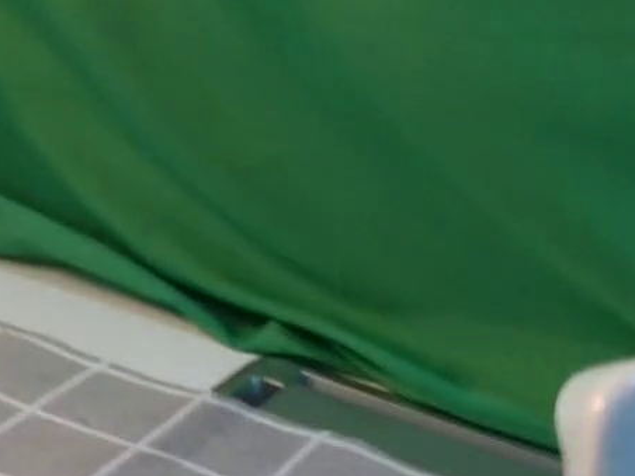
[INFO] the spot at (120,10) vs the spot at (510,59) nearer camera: spot at (510,59)
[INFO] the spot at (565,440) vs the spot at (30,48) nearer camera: spot at (565,440)
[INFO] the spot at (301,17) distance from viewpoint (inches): 17.6
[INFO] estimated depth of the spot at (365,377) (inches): 18.3
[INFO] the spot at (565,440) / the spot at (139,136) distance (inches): 16.1
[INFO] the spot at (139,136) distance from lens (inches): 19.7
